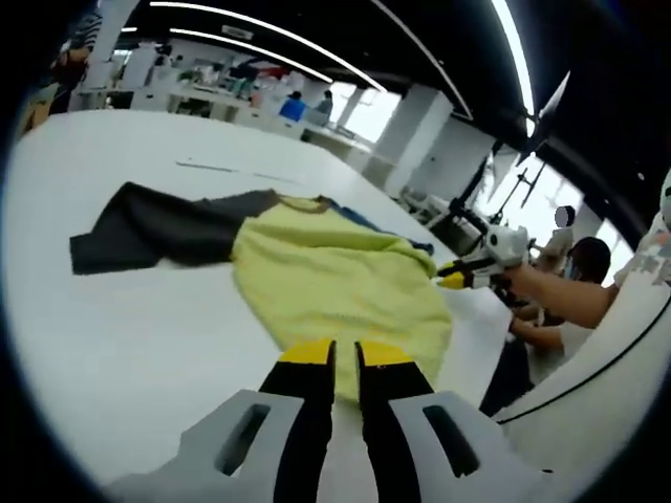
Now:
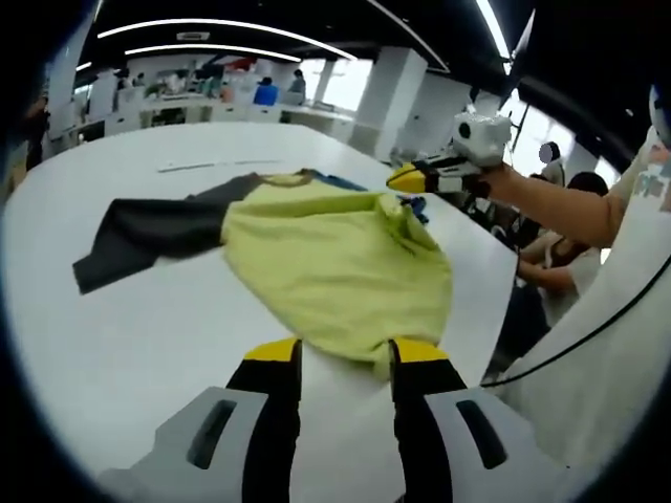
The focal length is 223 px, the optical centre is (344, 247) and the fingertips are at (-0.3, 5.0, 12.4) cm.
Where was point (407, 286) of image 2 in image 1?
[409, 336]
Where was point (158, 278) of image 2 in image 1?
[161, 280]
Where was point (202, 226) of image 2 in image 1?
[214, 236]
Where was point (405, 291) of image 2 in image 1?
[406, 341]
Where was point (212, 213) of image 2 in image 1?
[225, 224]
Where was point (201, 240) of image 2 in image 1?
[211, 251]
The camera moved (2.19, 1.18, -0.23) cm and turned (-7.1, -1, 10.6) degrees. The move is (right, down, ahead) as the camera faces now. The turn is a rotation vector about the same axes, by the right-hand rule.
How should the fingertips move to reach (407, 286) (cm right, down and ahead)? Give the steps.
In image 1: (409, 336)
Lens distortion: too large to triangulate
Depth ≈ 26.0 cm
Right of the camera ≈ 7.5 cm
Down from the camera ≈ 4.7 cm
Offset = (right, down, depth) - fingertips = (7.5, 4.7, 26.0) - (-0.3, 5.0, 12.4) = (7.8, -0.3, 13.6) cm
If I closed now, would that point be between the fingertips? no
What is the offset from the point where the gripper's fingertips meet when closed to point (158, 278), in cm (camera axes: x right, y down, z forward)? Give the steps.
In image 1: (161, 280)
Lens distortion: too large to triangulate
Depth ≈ 16.1 cm
Right of the camera ≈ -18.3 cm
Down from the camera ≈ 3.0 cm
Offset = (right, down, depth) - fingertips = (-18.3, 3.0, 16.1) - (-0.3, 5.0, 12.4) = (-18.0, -2.0, 3.7) cm
If I closed now, would that point be between the fingertips? no
